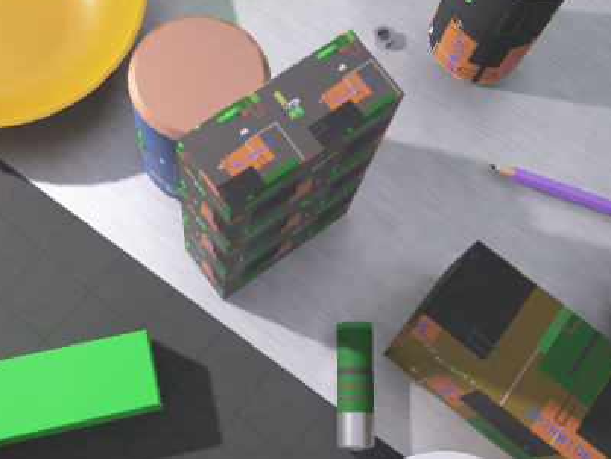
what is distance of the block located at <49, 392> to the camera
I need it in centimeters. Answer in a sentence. The block located at <49, 392> has a depth from the camera of 48.2 cm.
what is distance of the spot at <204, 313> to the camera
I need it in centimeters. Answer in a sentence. The spot at <204, 313> has a depth from the camera of 53.1 cm.
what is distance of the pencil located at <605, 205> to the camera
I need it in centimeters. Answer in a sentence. The pencil located at <605, 205> has a depth from the camera of 56.7 cm.
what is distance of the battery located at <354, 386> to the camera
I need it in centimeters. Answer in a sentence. The battery located at <354, 386> has a depth from the camera of 50.7 cm.
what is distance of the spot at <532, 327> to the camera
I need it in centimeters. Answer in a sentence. The spot at <532, 327> has a depth from the camera of 47.0 cm.
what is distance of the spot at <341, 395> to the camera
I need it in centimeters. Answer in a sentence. The spot at <341, 395> has a depth from the camera of 50.9 cm.
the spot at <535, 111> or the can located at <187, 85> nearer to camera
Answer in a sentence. Of the spot at <535, 111> and the can located at <187, 85>, the shallower in depth is the can located at <187, 85>.
